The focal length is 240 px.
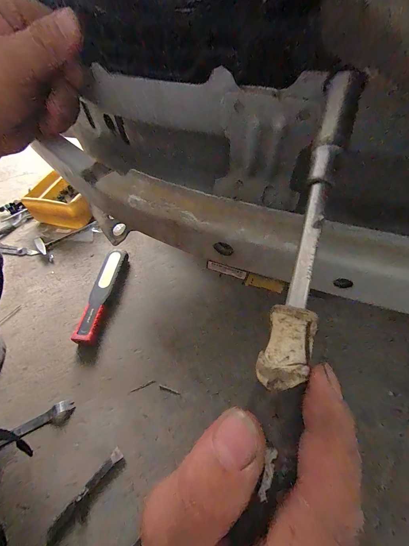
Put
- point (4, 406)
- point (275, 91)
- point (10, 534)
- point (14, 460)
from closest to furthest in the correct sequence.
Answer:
point (275, 91), point (10, 534), point (14, 460), point (4, 406)

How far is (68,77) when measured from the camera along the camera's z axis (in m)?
0.186

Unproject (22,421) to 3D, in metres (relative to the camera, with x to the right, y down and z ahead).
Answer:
(-0.397, 0.326, 0.521)

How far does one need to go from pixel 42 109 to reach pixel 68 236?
2.369ft

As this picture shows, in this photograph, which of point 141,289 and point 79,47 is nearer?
point 79,47

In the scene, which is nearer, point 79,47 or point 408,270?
point 408,270

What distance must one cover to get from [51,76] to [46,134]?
47 millimetres

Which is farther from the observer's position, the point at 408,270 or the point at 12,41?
the point at 12,41

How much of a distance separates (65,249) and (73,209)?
0.437ft

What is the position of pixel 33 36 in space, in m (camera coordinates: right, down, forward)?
(-0.111, -0.153, 0.163)

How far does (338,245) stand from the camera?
0.132 m

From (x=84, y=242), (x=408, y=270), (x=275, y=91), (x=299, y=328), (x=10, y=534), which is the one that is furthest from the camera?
(x=84, y=242)

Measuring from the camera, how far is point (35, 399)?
0.553 m

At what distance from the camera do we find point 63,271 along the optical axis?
770 mm

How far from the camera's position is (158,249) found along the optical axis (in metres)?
0.790

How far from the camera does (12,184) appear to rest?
1.087m

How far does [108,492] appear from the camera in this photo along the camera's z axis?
451mm

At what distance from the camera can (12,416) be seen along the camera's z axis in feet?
1.736

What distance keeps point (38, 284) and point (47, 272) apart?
49 millimetres

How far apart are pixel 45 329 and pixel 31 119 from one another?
0.607 meters

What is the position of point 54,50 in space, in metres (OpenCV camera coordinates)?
(-0.103, -0.151, 0.172)

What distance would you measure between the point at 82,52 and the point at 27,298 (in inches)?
28.55

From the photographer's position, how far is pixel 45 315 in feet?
2.222
